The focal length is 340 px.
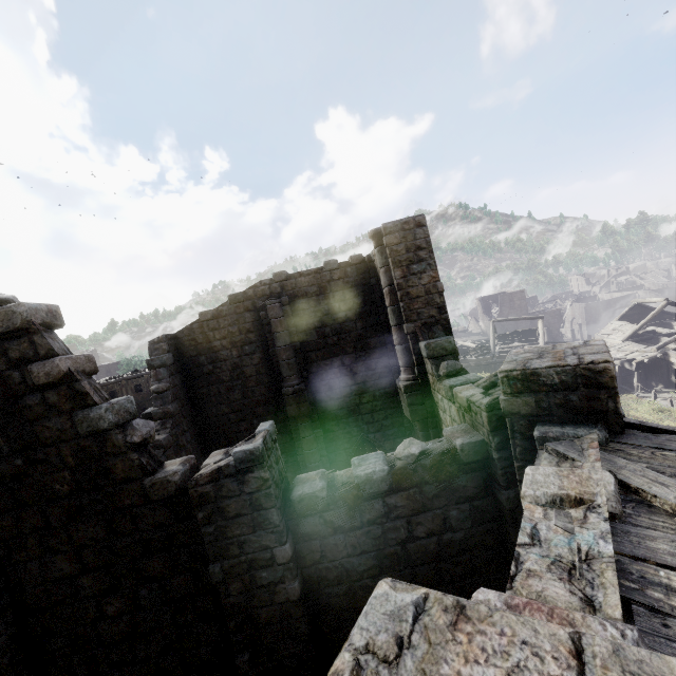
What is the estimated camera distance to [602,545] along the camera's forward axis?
8.25 ft

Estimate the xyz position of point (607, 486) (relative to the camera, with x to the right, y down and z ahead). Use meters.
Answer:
(2.50, 1.37, 3.13)

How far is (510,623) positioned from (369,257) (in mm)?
13968

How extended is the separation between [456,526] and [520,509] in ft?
3.67

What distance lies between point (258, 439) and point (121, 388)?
38111mm

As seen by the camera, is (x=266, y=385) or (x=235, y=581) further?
(x=266, y=385)

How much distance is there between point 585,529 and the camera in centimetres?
273

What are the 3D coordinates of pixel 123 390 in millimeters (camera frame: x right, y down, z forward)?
(-23331, 5675, 36688)

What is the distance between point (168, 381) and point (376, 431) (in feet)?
30.0

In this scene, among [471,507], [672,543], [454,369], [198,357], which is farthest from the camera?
[198,357]

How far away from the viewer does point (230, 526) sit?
5559mm

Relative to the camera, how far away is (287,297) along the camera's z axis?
1462cm

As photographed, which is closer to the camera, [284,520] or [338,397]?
[284,520]

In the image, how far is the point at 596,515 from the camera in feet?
9.24

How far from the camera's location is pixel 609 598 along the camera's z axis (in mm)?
2119

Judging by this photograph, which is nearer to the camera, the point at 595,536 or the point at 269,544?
the point at 595,536

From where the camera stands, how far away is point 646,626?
6.66 ft

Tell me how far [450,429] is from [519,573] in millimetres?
4073

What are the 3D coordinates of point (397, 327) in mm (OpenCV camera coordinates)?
(1853, -311, 10492)

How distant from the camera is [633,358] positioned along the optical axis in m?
29.5

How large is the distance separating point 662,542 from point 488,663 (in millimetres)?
2298

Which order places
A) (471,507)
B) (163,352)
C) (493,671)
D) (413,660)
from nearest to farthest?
1. (493,671)
2. (413,660)
3. (471,507)
4. (163,352)

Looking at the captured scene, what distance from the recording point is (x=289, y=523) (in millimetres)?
5984
